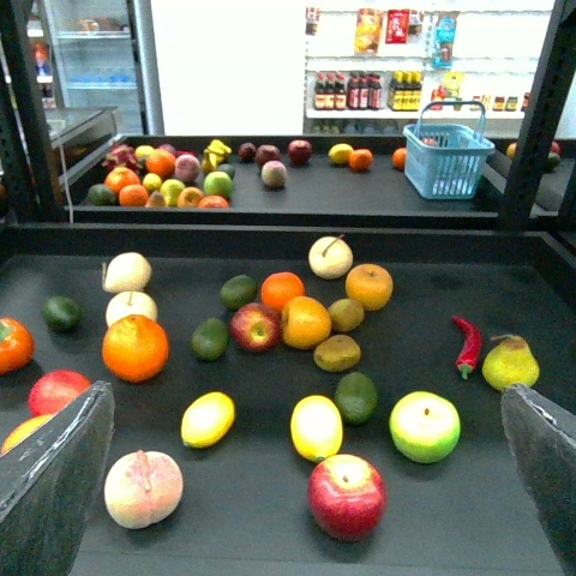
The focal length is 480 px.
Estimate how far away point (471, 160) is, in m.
1.324
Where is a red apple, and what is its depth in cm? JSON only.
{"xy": [347, 496], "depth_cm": 48.6}
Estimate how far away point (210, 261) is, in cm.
104.8
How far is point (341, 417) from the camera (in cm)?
64.5
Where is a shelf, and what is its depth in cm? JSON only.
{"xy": [420, 300], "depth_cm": 91.8}
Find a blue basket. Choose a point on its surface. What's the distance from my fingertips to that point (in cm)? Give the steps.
Where the fingertips would meet: at (302, 401), depth ≈ 10.0 cm
Blue basket: at (448, 156), depth ≈ 132.0 cm
Ahead = object depth − fingertip depth = 132.0 − 10.0 = 122.0 cm
Right of the fingertips ≈ 49.9 cm
Down from the fingertips ≈ -40.4 cm
Distance = √(ahead² + right² + down²) = √(122.0² + 49.9² + (-40.4)²) = 137.9 cm
